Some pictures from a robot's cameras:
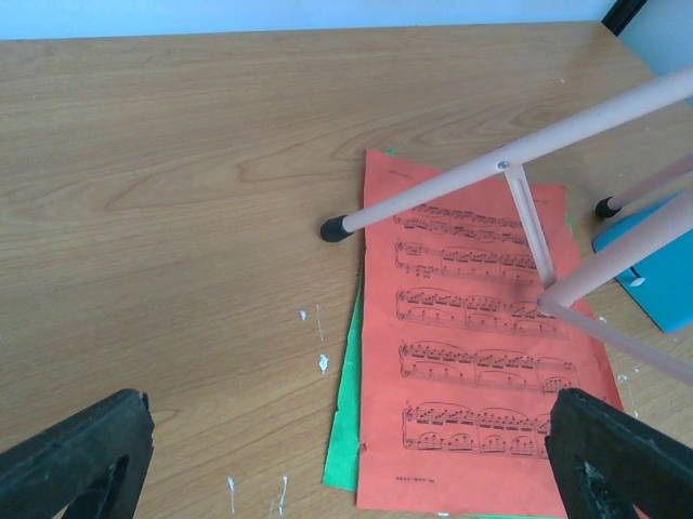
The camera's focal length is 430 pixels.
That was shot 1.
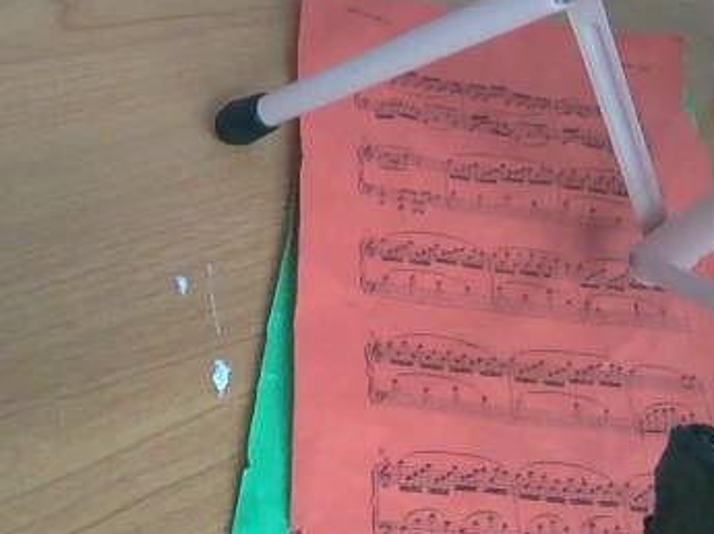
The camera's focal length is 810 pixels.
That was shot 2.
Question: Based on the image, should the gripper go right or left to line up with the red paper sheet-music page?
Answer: right

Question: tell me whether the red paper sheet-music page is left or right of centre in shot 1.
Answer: right

